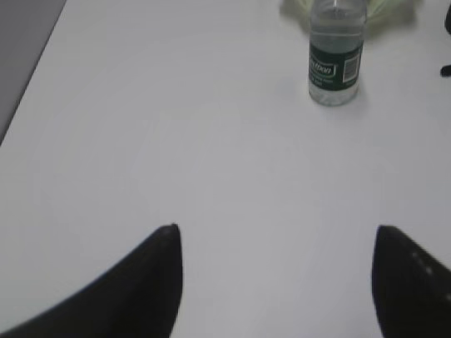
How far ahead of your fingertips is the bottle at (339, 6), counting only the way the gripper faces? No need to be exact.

32 cm.

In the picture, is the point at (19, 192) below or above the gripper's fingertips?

Above.

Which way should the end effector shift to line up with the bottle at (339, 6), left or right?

Right.

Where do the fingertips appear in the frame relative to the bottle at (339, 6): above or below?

Below.

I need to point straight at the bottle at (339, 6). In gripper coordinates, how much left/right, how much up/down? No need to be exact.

Right 6 cm, up 6 cm.

